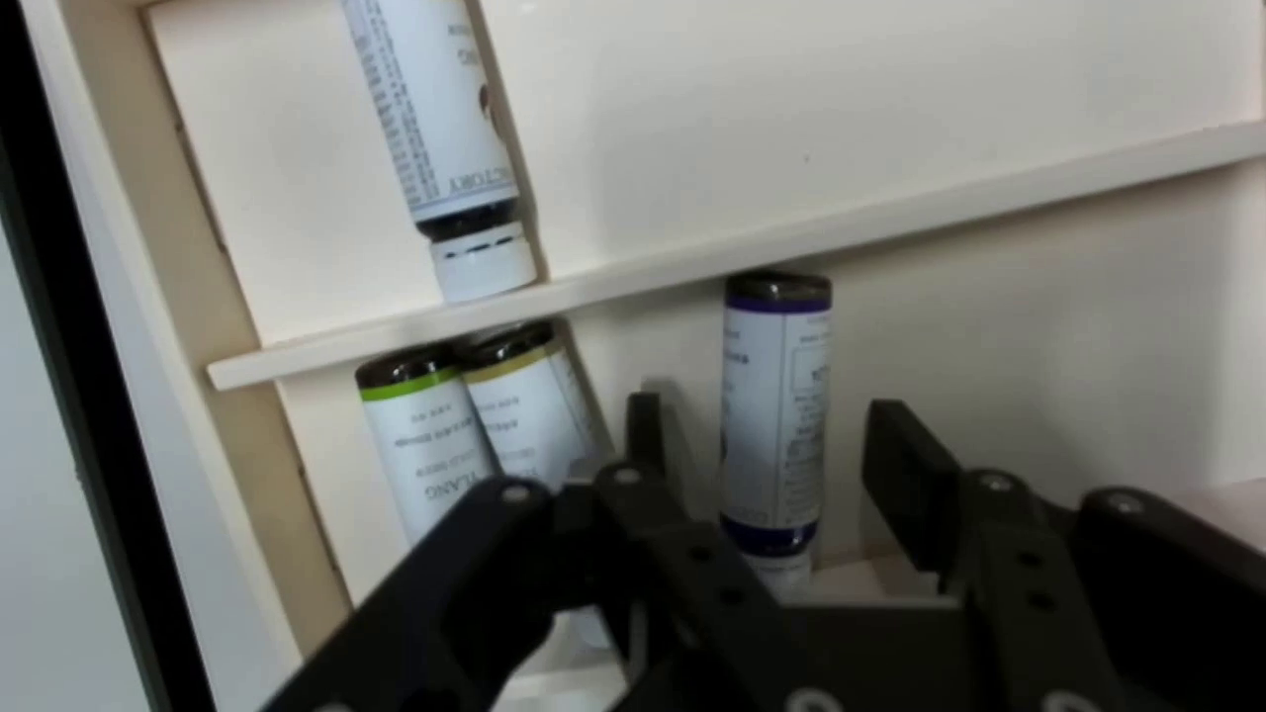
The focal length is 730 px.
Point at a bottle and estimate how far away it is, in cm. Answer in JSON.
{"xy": [775, 415], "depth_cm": 16.4}
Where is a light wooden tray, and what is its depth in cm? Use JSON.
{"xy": [692, 259], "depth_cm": 15.4}
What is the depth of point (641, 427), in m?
0.146
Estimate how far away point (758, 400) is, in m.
0.165
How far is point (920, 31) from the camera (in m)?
0.165
